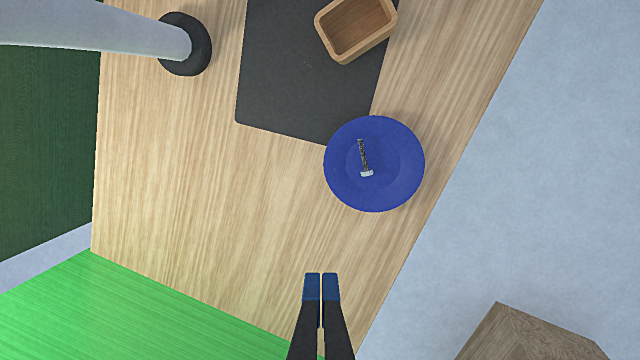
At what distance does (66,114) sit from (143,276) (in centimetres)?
36.7

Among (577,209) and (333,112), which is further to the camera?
(577,209)

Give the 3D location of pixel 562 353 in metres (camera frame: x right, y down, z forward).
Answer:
(0.867, 0.620, 1.016)

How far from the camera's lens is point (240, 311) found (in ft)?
1.932

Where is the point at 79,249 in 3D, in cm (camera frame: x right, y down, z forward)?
(-136.4, 39.4, 161.2)

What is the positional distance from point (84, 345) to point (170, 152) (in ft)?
1.115

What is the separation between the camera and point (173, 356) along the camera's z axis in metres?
0.487

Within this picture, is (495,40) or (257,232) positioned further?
(257,232)

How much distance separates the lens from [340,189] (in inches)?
17.78

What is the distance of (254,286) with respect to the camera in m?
0.562

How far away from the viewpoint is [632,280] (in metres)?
1.063

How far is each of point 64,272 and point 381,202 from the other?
63.0cm

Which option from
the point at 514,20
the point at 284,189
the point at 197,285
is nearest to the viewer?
the point at 514,20

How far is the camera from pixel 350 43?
397 mm

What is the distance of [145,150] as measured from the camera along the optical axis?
1.712ft

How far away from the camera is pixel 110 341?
47.7 centimetres

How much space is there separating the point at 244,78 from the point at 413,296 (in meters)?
1.194
